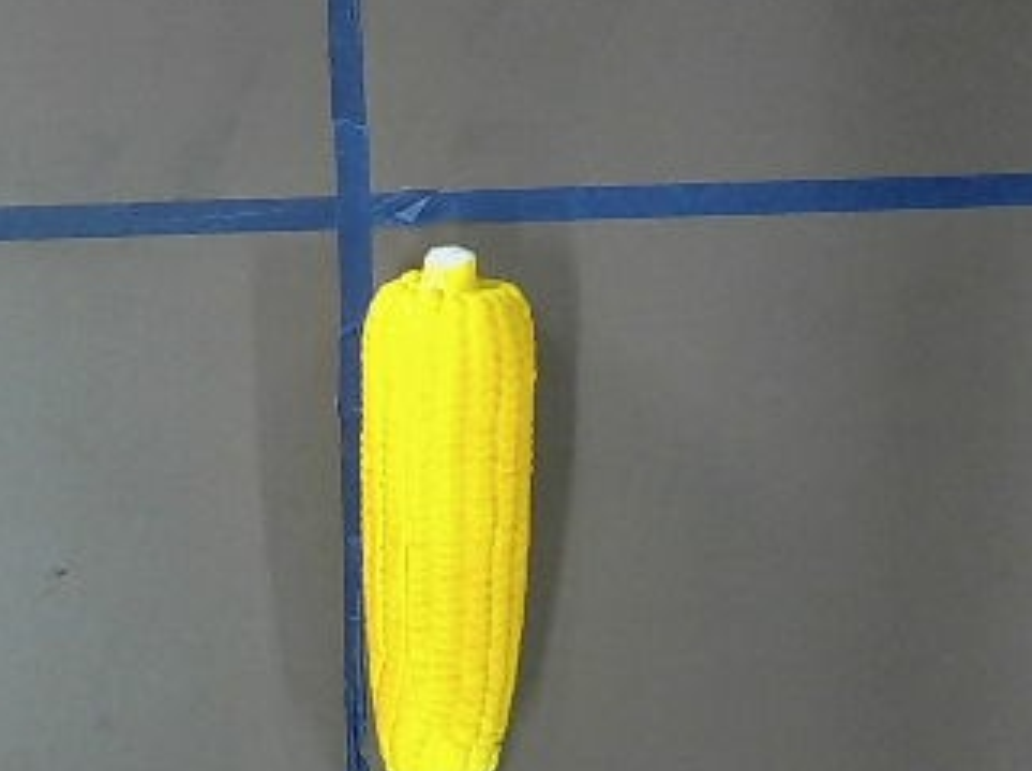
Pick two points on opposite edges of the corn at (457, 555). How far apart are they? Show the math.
Actual span ≈ 4.6 cm
Endpoints: (364, 553), (525, 557)
Span in the image = √((525 - 364)² + (557 - 553)²) = 161 px
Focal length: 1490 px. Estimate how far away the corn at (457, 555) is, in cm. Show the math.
Depth = focal length × actual span / span in the image = 1490 × 4.6 / 161 = 42.6 cm
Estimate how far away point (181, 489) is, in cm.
45.9
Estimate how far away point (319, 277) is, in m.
0.447
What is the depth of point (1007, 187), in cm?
45.0
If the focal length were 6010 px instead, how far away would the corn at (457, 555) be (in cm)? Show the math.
Depth = focal length × actual span / span in the image = 6010 × 4.6 / 161 = 171.7 cm
